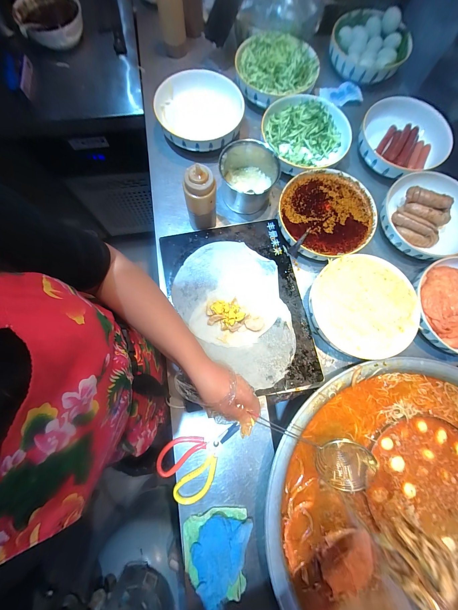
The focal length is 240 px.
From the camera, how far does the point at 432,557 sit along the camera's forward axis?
0.25 metres

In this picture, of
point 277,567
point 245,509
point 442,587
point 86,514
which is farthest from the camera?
point 86,514

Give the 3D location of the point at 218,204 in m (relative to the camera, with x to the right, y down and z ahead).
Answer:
(-0.029, -0.268, 0.626)

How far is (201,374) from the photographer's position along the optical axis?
34.1cm

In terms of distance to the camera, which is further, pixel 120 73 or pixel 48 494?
pixel 120 73

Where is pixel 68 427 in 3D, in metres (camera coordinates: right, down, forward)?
(-0.132, 0.100, 0.193)

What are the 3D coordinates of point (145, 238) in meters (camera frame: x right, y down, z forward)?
(-0.505, -0.405, 1.432)

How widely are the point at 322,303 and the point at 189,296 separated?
11.59 inches

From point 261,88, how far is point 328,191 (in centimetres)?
37.3

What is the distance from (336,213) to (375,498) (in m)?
0.60

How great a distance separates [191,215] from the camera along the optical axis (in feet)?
1.97

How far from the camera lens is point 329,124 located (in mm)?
647

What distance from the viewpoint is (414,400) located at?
0.49 m

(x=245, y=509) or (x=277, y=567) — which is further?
(x=245, y=509)

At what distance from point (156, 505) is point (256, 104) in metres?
1.29

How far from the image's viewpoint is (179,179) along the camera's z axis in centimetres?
63.7

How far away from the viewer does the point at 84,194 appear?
3.086 feet

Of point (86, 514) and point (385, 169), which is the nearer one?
point (385, 169)

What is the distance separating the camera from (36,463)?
16.6 centimetres

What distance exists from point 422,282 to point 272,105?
1.966ft

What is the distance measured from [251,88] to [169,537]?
1.31m

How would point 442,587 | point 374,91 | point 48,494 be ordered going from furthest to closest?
1. point 374,91
2. point 442,587
3. point 48,494

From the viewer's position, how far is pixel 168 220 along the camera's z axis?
23.20 inches
